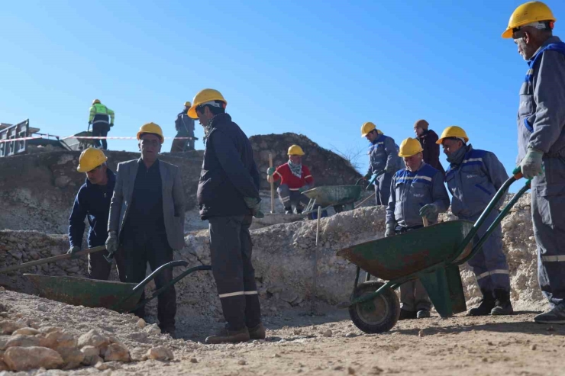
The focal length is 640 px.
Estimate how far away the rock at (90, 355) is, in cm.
335.5
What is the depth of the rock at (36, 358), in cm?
319.5
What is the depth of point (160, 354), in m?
3.44
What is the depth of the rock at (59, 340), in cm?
333.0
